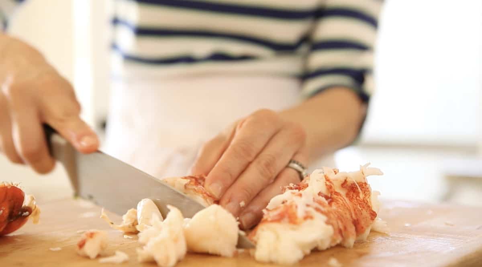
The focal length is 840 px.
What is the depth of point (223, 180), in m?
0.704
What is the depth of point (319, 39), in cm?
104.1
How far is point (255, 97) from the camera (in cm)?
102.8
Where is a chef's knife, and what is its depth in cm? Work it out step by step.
Position in the image: (119, 183)
Opposite edges: (51, 152), (253, 246)
Apparent size = √((253 − 51)² + (246 − 152)²) = 223 px
True size ≈ 20.8 cm
Depth = focal length × true size ÷ apparent size = 840 × 20.8 ÷ 223 = 78.3 cm
